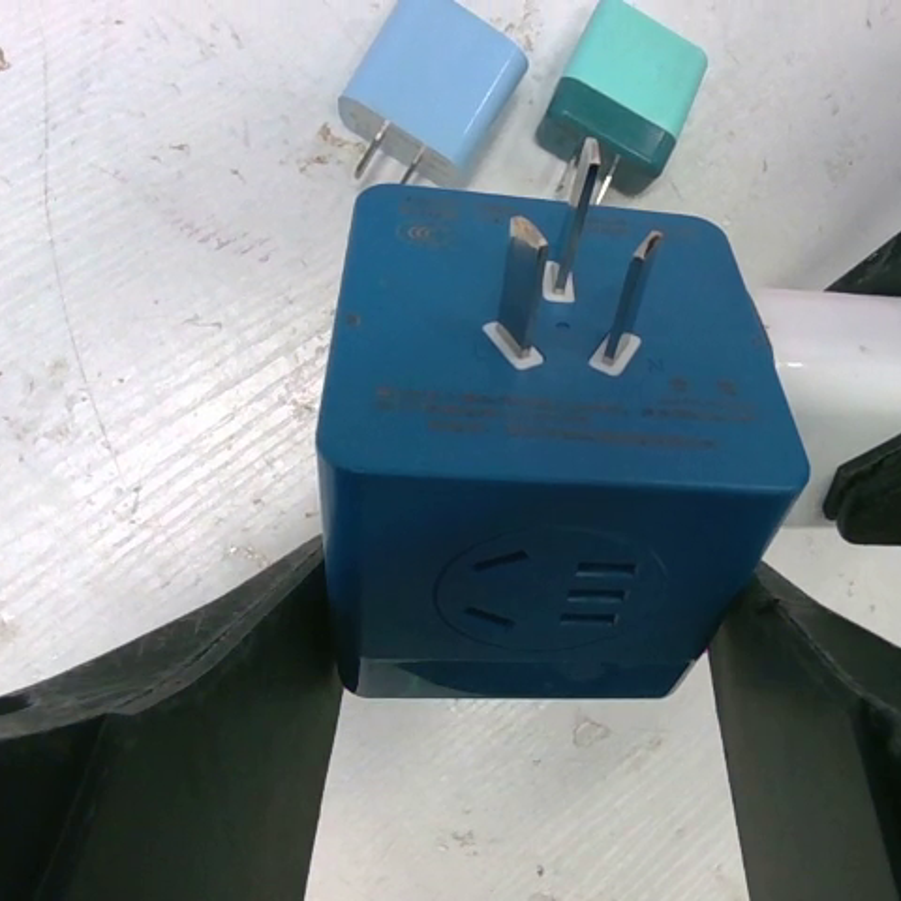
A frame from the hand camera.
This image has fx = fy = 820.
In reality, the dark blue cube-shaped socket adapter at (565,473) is 2.3 inches wide.
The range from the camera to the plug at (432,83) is 9.2 inches.
